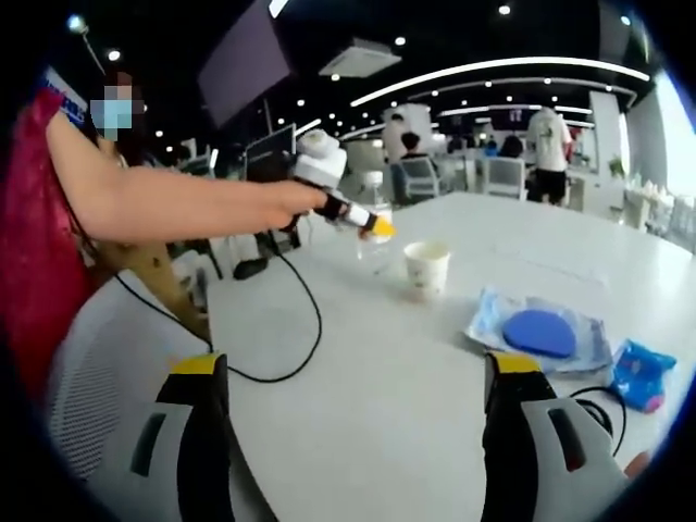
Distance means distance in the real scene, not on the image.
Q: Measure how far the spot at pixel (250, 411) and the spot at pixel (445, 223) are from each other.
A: 68.4 cm
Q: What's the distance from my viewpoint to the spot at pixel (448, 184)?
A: 298.7 cm
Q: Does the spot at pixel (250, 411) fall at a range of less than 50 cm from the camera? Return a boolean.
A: true
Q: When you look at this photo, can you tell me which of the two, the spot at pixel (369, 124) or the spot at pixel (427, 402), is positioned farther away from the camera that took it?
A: the spot at pixel (369, 124)
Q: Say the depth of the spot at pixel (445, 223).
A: 67.5 cm
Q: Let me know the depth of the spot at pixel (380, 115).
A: 461.1 cm
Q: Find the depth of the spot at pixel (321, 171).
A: 28.8 cm
